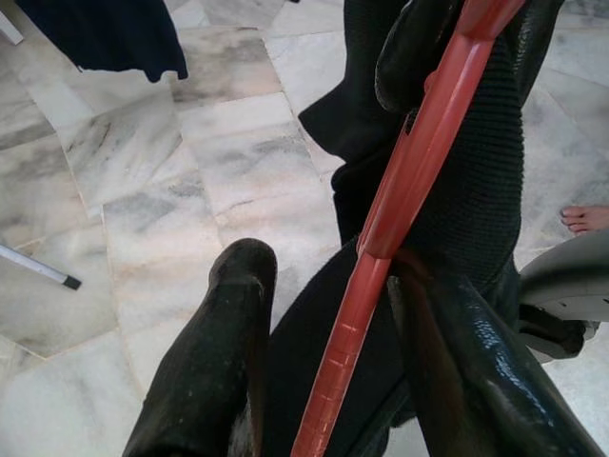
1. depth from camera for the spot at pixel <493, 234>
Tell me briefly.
The spot at pixel <493, 234> has a depth from the camera of 4.0 inches.
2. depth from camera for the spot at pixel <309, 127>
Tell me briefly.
The spot at pixel <309, 127> has a depth from the camera of 8.1 inches.
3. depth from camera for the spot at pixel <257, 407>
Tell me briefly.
The spot at pixel <257, 407> has a depth from the camera of 2.5 inches.
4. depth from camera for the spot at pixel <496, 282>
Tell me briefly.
The spot at pixel <496, 282> has a depth from the camera of 4.5 inches.
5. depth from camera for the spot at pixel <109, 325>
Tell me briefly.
The spot at pixel <109, 325> has a depth from the camera of 33.8 inches.
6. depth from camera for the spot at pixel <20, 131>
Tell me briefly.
The spot at pixel <20, 131> has a depth from the camera of 44.7 inches.
